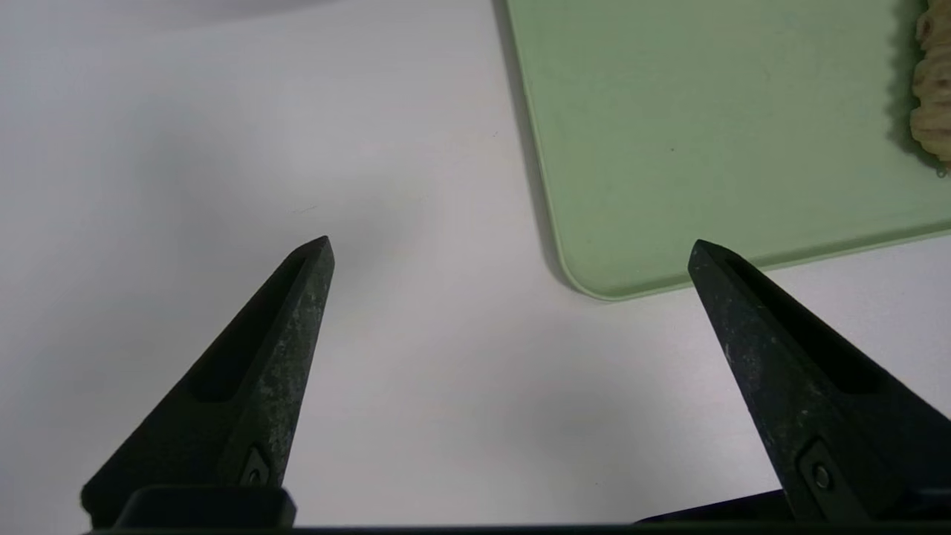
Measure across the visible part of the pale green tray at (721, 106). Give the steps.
Physical span ~ 24.4 cm
Edges: (538, 153), (910, 97)
Apparent span = sqrt((910 - 538)**2 + (153 - 97)**2) = 376 px
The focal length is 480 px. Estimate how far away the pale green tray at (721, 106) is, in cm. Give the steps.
Distance = focal length * physical span / apparent span = 480 * 24.4 / 376 = 31.1 cm
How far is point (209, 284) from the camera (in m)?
0.302
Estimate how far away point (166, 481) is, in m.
0.063
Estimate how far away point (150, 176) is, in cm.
30.3
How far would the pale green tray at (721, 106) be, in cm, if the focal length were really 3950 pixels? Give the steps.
Distance = focal length * physical span / apparent span = 3950 * 24.4 / 376 = 256.3 cm
